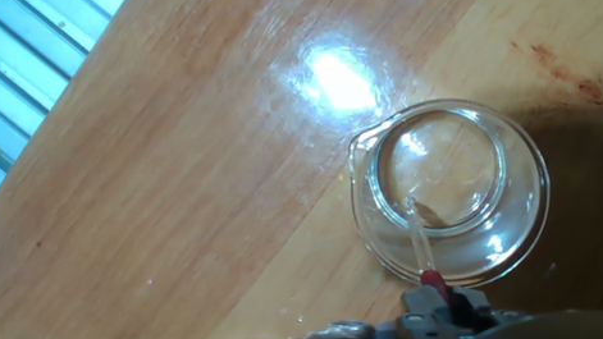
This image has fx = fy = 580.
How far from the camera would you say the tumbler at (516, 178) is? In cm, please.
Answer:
I'd say 31.0 cm.
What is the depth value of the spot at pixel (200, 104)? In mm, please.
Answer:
Maybe 354 mm.
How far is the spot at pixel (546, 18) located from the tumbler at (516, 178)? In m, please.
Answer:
It's about 0.091 m.
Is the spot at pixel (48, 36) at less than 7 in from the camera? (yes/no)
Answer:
no
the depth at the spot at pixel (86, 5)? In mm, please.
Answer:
Looks like 364 mm.
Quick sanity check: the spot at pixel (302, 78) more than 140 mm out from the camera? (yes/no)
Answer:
yes
